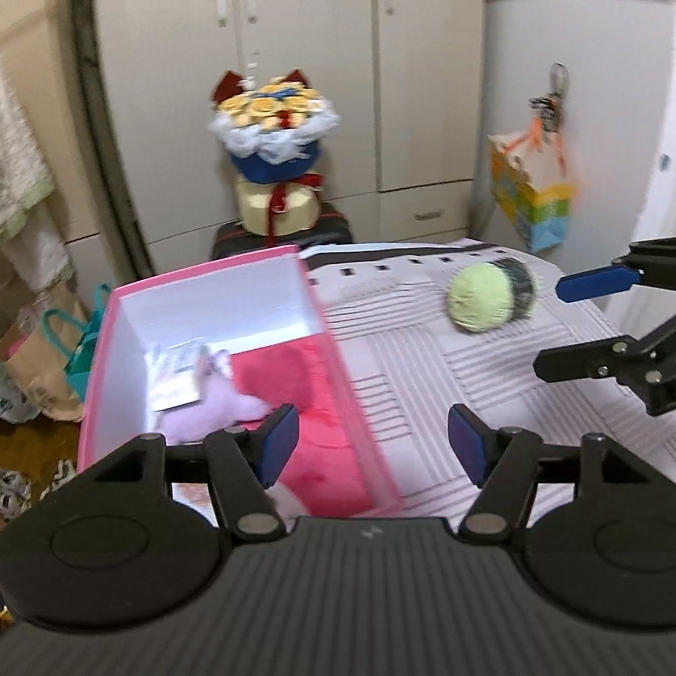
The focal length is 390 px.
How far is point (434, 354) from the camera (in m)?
0.431
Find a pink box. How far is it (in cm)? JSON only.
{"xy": [248, 301], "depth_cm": 41.0}
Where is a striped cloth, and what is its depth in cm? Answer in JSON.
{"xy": [410, 362], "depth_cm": 42.3}
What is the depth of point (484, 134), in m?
1.111
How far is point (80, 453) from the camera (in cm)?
20.5
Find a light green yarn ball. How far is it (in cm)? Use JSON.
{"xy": [479, 303], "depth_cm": 41.3}
